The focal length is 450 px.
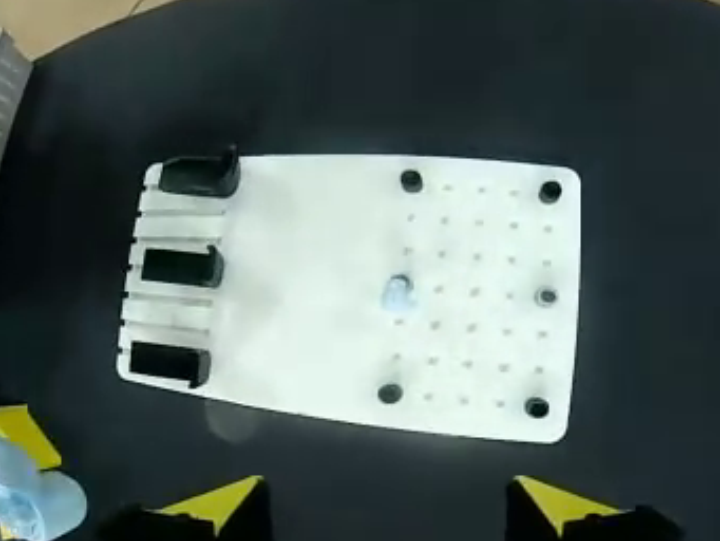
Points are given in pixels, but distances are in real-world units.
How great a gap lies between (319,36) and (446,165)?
148 millimetres

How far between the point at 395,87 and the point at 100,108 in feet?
0.904

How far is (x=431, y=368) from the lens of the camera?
23.8 centimetres

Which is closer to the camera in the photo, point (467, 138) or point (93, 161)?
point (467, 138)

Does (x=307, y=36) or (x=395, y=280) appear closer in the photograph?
(x=395, y=280)

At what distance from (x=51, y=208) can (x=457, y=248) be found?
1.175 feet

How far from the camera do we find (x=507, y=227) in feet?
0.791

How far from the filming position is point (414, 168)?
25.9 cm

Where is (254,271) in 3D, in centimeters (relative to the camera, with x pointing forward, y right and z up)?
(27.1, -6.5, 0.0)

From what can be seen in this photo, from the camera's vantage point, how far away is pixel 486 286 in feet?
0.782

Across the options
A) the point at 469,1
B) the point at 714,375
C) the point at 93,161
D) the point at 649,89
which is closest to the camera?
the point at 714,375

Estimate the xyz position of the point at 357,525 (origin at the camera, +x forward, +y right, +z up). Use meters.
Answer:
(0.236, -0.004, -0.151)

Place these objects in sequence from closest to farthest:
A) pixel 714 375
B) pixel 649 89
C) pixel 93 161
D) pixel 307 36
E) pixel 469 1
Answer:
pixel 714 375 → pixel 649 89 → pixel 469 1 → pixel 307 36 → pixel 93 161

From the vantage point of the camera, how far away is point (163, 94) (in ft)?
1.077

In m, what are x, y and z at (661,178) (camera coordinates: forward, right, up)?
(0.228, 0.184, 0.064)

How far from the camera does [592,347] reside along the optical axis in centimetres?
22.3

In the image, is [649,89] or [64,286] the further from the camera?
[64,286]

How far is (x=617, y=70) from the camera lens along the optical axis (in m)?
0.246

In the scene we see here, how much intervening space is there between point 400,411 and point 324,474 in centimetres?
6.3

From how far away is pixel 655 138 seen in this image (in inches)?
9.18

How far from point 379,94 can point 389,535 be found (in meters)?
0.278

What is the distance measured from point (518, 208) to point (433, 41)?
0.447ft

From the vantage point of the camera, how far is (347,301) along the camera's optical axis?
0.836ft
